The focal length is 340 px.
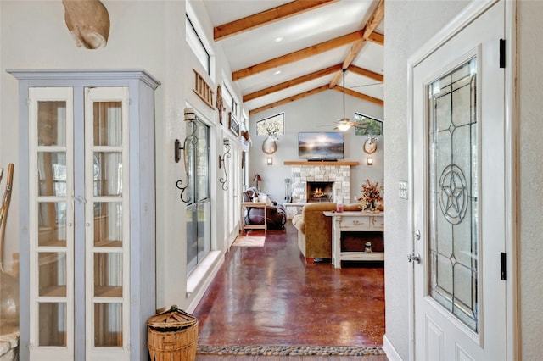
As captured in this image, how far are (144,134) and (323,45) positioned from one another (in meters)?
5.37

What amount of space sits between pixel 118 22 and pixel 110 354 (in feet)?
7.34

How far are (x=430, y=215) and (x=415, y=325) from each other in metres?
0.69

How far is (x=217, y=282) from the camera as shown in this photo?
433 centimetres

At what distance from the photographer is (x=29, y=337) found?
7.27 feet

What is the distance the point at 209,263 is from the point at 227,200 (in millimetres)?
2064

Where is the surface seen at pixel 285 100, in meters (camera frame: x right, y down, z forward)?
(0.43, -2.46, 10.55)

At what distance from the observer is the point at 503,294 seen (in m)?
1.26

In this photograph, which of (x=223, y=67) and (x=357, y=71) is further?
(x=357, y=71)

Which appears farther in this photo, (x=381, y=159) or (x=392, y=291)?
(x=381, y=159)

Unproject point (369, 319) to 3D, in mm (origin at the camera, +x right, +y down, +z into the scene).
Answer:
(915, 1303, 3209)

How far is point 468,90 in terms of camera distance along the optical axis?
152 cm

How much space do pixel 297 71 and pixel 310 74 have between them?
0.82 m

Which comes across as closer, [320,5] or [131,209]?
[131,209]

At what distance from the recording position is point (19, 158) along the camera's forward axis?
2.23m

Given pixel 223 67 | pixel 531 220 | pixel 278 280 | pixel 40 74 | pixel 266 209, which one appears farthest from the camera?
pixel 266 209

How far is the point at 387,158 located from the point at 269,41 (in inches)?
153

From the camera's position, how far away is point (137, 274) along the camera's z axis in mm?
2189

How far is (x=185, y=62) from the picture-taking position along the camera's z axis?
3.12 m

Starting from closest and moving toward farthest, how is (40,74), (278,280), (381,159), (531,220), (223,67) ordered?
(531,220), (40,74), (278,280), (223,67), (381,159)

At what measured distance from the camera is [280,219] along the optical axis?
27.7 feet

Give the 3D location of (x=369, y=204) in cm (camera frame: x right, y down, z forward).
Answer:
(147, 36, 516)

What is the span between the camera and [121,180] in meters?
2.25
